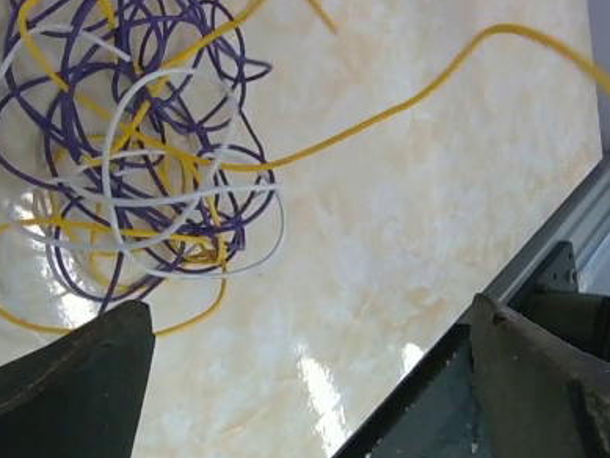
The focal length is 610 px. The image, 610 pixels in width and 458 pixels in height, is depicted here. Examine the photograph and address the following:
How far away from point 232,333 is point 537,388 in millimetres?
206

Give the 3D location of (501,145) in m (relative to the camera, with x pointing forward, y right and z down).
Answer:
(0.491, 0.157, -0.067)

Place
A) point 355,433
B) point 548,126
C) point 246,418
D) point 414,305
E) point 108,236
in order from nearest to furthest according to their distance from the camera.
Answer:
point 108,236
point 246,418
point 355,433
point 414,305
point 548,126

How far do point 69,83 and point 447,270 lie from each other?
29.9 centimetres

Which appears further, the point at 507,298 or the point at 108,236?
the point at 507,298

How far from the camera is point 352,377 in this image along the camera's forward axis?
0.364 metres

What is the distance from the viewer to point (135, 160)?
0.815 feet

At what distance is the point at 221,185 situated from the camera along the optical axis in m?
0.277

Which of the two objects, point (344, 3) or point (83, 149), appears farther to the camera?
point (344, 3)

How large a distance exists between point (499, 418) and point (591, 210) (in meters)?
0.588

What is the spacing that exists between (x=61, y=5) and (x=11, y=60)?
0.101 ft

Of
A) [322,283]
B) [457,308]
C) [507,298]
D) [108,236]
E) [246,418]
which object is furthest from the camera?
[507,298]

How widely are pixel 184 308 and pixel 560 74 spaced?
458 millimetres

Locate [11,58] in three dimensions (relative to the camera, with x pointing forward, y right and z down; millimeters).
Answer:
(209, -101, -58)

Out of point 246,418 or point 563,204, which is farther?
point 563,204

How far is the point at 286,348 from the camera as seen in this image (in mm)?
322

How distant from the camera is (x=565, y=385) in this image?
92 millimetres

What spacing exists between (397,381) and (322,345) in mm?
84

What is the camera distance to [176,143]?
26.5cm

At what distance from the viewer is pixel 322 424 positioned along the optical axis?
0.346 m

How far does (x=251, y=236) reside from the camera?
0.300 m

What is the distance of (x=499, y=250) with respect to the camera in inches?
19.69

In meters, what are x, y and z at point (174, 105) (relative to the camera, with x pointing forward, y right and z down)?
(0.263, -0.056, -0.053)
